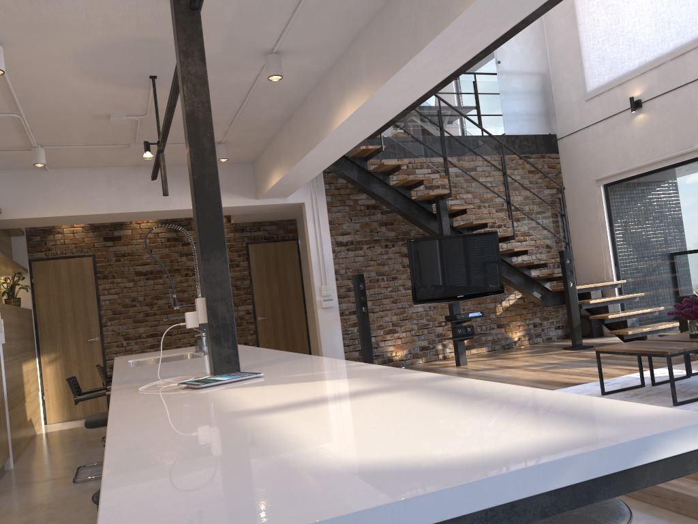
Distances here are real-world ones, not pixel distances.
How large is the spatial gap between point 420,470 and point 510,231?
26.1 feet

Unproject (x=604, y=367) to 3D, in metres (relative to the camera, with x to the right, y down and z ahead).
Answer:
(2.41, 0.91, 5.71)

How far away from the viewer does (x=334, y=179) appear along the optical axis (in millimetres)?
7513

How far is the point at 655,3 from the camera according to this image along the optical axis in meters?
7.07

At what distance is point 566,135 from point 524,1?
626cm

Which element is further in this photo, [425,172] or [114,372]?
[425,172]

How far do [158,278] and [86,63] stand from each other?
4720 mm

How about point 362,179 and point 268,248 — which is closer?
point 362,179

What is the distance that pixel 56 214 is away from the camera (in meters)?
6.36

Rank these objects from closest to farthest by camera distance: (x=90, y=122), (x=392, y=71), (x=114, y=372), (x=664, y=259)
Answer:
(x=114, y=372) → (x=392, y=71) → (x=90, y=122) → (x=664, y=259)

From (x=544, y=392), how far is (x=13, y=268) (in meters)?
7.16

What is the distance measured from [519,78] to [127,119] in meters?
5.71

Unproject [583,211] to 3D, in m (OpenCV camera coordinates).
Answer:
(3.28, -0.84, 8.47)

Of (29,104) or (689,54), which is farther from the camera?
(689,54)

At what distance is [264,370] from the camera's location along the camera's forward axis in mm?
2242

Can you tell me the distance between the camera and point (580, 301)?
746 cm

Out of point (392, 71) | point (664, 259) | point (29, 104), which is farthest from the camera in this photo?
point (664, 259)

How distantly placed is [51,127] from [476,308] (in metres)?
5.43

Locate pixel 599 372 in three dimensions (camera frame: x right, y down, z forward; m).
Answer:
(1.84, 0.74, 4.44)

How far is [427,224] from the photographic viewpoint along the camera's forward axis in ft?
24.3

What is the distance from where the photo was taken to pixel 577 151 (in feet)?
27.8

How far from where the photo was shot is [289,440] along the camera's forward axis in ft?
3.34

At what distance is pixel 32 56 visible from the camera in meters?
3.78
